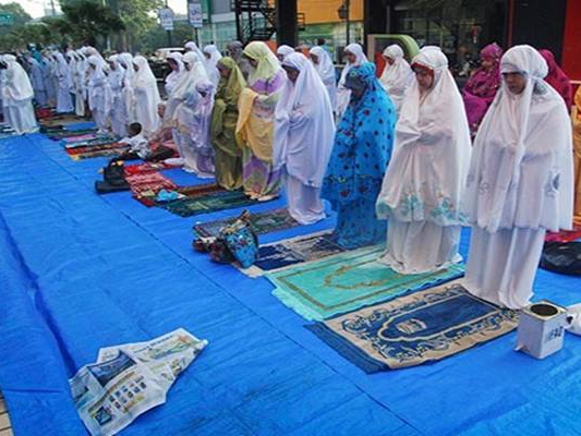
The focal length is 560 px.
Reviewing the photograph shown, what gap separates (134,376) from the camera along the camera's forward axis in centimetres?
266

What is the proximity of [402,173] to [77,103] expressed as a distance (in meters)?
11.0

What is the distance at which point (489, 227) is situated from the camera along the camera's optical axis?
3.13 metres

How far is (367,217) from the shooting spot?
4.44 m

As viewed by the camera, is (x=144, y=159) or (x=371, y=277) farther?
(x=144, y=159)

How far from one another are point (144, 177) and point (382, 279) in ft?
13.8

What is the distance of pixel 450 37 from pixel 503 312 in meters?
9.87

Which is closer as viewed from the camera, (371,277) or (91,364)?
(91,364)

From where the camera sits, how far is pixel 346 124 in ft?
13.9

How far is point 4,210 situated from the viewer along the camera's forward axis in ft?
19.1

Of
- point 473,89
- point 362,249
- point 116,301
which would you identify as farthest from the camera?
point 473,89

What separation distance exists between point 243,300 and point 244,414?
44.8 inches

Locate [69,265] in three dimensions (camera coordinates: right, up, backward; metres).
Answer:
(-1.73, -0.37, -4.33)

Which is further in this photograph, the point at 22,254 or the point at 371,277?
the point at 22,254

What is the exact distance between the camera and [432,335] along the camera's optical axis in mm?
3111

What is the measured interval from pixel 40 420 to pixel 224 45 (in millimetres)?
24172

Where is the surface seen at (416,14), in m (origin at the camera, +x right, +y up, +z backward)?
(2.81, 4.52, -12.44)

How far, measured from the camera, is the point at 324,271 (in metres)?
4.00

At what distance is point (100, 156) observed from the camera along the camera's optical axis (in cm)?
846

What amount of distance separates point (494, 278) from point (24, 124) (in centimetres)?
1006

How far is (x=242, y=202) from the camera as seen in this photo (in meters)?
5.81

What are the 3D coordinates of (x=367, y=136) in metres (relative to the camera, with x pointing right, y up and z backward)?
(0.56, 0.59, -4.07)

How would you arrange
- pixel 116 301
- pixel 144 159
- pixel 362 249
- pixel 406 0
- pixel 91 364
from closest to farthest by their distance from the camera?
pixel 91 364 → pixel 116 301 → pixel 362 249 → pixel 144 159 → pixel 406 0
